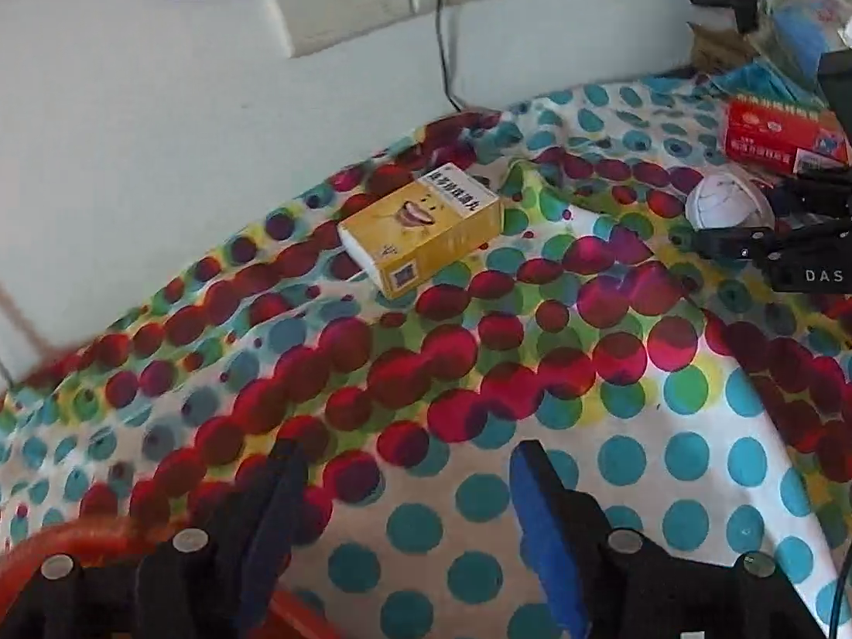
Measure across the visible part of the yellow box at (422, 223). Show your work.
Physical size ≈ 5.8 cm
Edges: (399, 187), (449, 265)
Size in the image = sqrt((449 - 399)^2 + (265 - 187)^2) = 93 px
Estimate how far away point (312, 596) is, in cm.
19.0
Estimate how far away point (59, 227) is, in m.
0.24
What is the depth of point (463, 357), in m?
0.25
